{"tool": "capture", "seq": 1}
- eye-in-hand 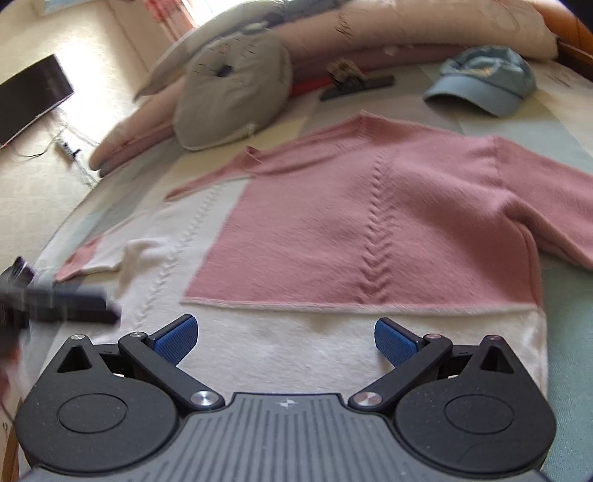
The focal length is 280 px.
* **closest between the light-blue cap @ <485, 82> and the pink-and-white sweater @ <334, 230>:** the pink-and-white sweater
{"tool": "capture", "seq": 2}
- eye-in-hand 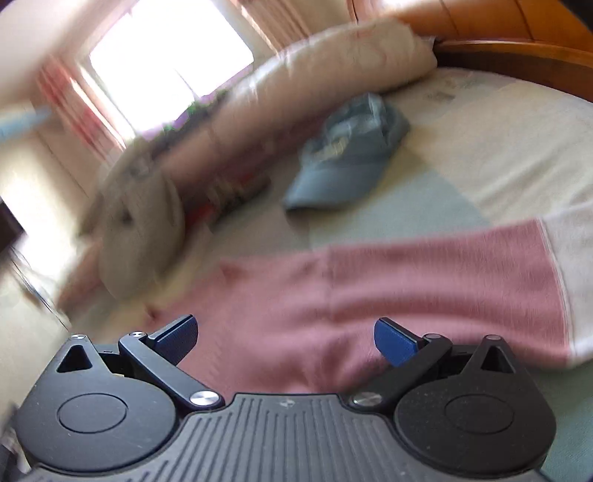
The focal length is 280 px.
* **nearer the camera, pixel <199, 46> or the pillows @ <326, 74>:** the pillows @ <326, 74>
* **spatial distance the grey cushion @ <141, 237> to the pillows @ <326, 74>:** 21.3 in
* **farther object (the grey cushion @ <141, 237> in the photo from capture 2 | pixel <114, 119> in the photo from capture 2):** pixel <114, 119> in the photo from capture 2
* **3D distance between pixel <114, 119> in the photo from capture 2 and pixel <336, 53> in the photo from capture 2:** 95.8 in
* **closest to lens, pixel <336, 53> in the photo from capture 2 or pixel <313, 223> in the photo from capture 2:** pixel <313, 223> in the photo from capture 2
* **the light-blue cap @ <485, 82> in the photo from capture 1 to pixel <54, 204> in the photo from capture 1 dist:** 81.7 in
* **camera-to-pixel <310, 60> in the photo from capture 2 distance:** 21.0 in
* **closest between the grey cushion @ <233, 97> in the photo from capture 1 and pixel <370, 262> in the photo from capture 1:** pixel <370, 262> in the photo from capture 1
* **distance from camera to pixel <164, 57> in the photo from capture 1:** 29.3 in
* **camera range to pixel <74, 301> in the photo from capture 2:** 40.3 in
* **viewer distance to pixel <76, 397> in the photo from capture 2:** 1.8 in
